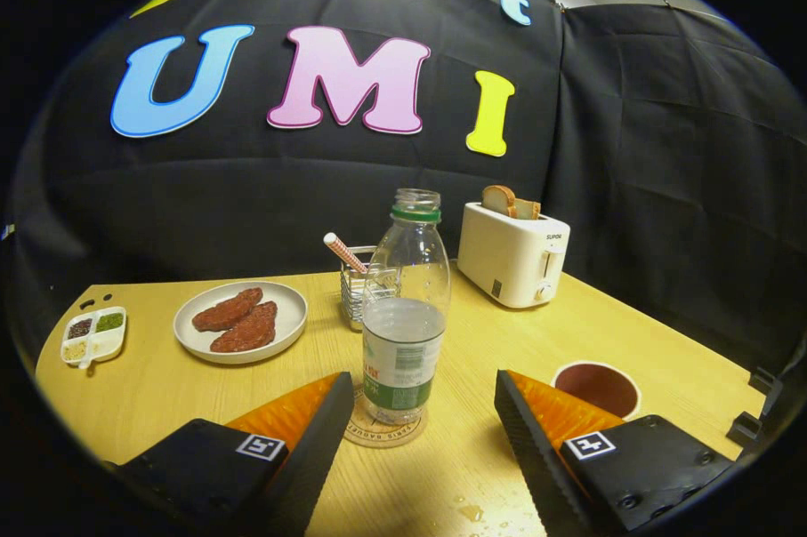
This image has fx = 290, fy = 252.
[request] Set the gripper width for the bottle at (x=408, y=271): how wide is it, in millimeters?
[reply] Approximately 54 mm.
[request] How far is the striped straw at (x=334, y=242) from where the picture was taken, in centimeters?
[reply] Approximately 29.5 cm.
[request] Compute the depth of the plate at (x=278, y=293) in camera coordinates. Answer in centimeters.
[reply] Approximately 41.4 cm.
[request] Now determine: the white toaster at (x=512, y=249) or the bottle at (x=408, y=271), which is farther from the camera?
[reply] The white toaster.
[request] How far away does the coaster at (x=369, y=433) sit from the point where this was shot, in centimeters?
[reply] Approximately 20.9 cm.
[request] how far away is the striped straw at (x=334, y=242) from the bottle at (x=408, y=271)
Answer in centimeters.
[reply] Approximately 15.7 cm.
